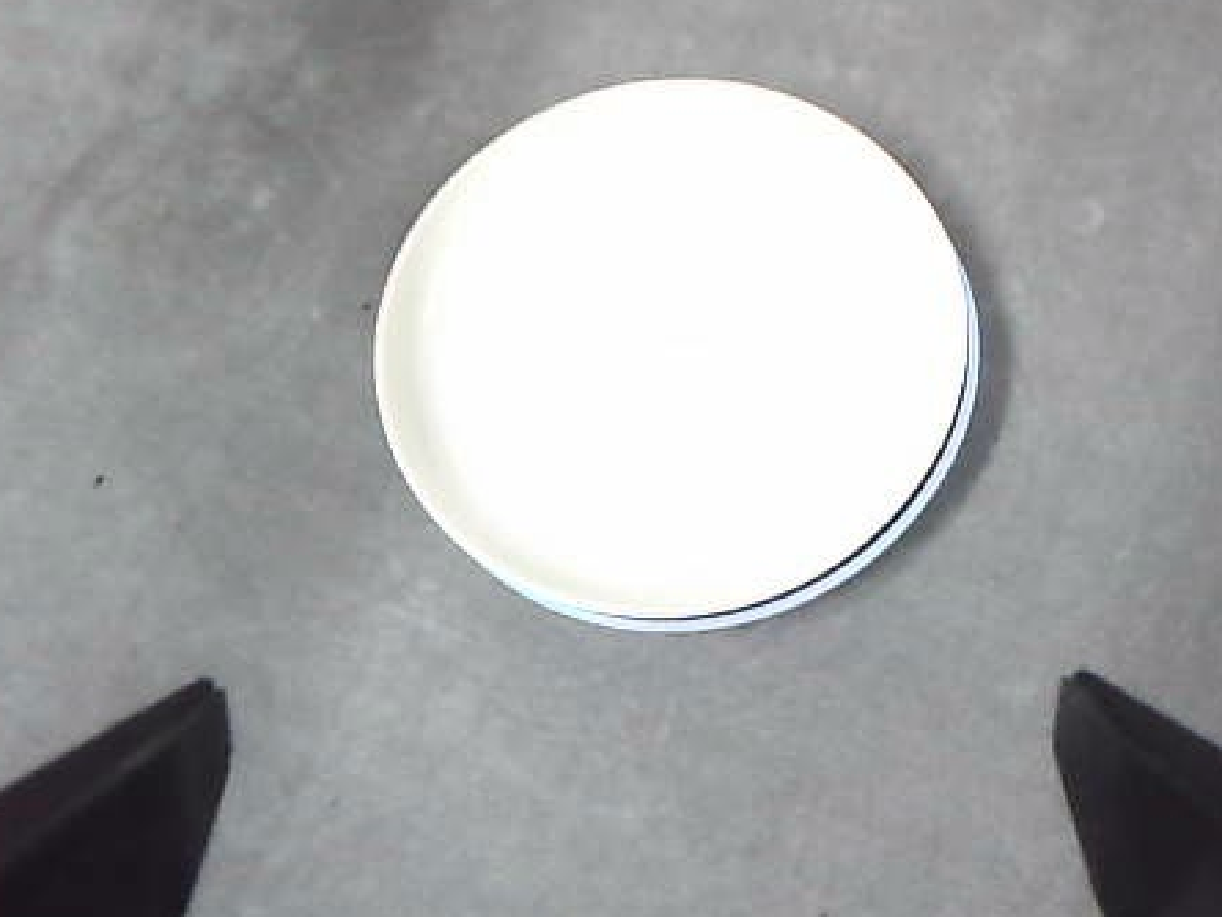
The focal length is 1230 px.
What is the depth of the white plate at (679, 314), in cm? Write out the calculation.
Physical size ≈ 20.4 cm
Opposite edges: (474, 556), (880, 150)
Size in pixels = √((880 − 474)² + (556 − 150)²) = 574 px
Distance = focal length × physical size / size in pixels = 1230 × 20.4 / 574 = 43.7 cm
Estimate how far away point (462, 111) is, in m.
0.526
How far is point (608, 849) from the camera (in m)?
0.385
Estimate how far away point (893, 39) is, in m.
0.500
